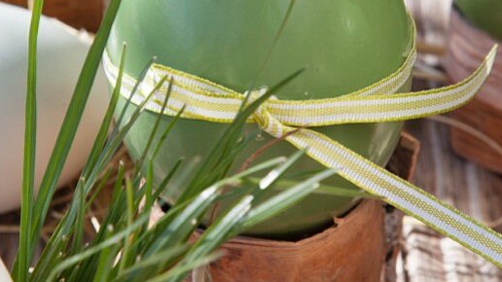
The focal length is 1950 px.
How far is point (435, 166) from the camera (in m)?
0.388
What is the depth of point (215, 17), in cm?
30.1
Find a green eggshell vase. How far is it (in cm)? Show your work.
Pixel: (249, 21)
Edges: (114, 28), (410, 38)
Apparent size = sqrt((410 - 114)^2 + (38 - 28)^2) = 296 px
Real size ≈ 4.6 cm
Depth = focal length * real size / apparent size = 1950 * 4.6 / 296 = 30.3 cm
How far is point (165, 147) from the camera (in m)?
0.315
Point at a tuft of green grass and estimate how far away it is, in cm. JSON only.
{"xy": [114, 252], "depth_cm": 28.8}
